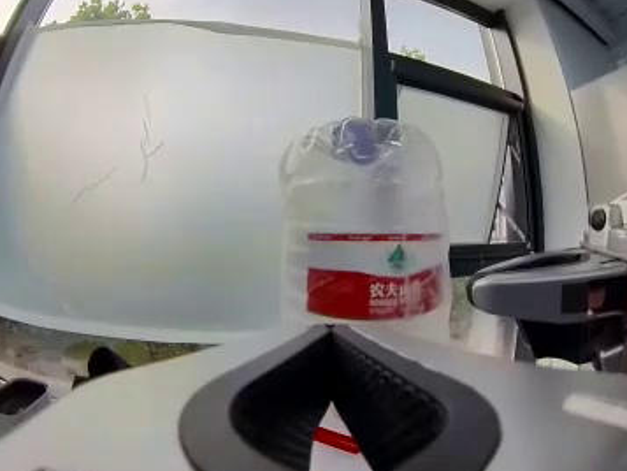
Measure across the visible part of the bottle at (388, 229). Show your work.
Actual span ≈ 21.5 cm
Opposite edges: (283, 232), (446, 228)
Apparent span = √((446 - 283)² + (232 - 228)²) = 163 px
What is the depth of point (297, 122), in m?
1.00
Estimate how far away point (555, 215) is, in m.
1.11
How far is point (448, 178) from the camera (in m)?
1.18
